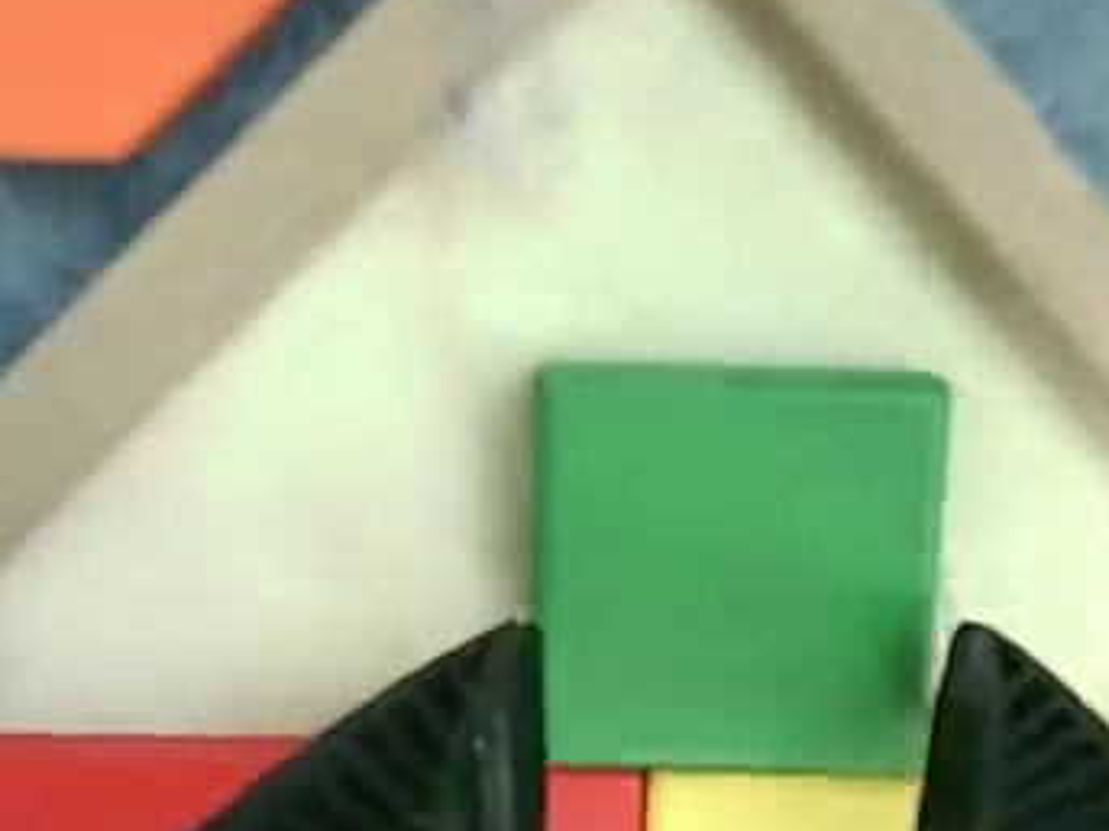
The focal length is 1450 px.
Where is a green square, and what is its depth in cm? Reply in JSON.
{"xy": [738, 557], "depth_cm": 12.6}
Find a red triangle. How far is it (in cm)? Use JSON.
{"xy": [72, 806], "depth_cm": 12.7}
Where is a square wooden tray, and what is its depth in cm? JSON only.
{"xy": [1058, 237], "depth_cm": 12.4}
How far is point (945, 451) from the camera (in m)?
0.13
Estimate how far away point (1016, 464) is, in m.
0.13
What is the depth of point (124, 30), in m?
0.12
